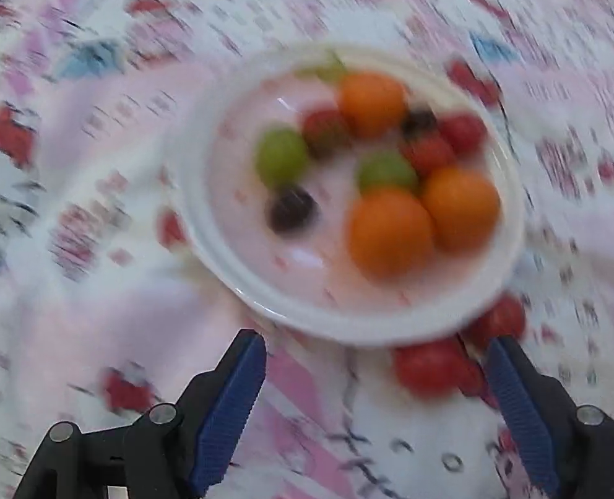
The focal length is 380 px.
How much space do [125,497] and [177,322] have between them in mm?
85

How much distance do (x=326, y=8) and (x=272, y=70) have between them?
4.02 inches

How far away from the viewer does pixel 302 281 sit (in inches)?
7.27

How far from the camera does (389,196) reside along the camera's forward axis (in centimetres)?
17.6

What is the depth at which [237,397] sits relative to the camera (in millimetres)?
94

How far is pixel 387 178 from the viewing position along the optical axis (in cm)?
19.2

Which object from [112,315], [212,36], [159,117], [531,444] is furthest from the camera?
[212,36]

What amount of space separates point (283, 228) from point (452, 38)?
0.22 meters

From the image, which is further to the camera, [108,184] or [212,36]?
[212,36]

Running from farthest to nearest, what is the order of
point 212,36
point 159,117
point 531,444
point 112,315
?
point 212,36, point 159,117, point 112,315, point 531,444

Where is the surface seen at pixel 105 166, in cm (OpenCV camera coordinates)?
(-11.7, -4.5, 19.2)

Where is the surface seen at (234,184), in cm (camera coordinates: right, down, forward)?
(-4.0, -3.5, 20.4)

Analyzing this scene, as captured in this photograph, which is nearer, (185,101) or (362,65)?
(185,101)

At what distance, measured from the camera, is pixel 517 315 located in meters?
0.17

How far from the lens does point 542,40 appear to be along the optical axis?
291 mm

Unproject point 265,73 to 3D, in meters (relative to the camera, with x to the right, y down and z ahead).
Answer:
(-0.030, -0.110, 0.223)

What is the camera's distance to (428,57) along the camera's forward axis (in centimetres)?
24.9

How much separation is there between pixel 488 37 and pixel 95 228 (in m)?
0.34

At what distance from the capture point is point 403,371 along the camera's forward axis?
0.16m

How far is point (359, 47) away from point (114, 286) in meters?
0.21

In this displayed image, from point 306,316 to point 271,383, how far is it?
3.4 cm

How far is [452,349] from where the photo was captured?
0.16 m

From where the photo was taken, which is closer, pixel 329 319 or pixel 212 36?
pixel 329 319
